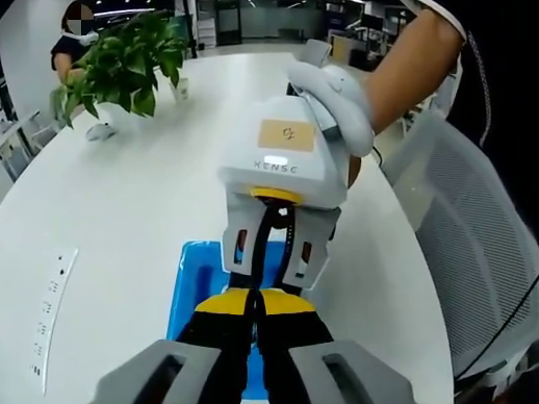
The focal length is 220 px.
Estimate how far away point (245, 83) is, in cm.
81.9
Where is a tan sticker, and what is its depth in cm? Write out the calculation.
Location: (282, 134)
Opposite edges: (260, 132), (315, 138)
Apparent size = √((315 − 260)² + (138 − 132)²) = 55 px
Real size ≈ 2.5 cm
Depth = focal length × real size ÷ apparent size = 220 × 2.5 ÷ 55 = 10.0 cm
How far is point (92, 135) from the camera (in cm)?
56.3
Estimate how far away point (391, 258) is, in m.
0.26
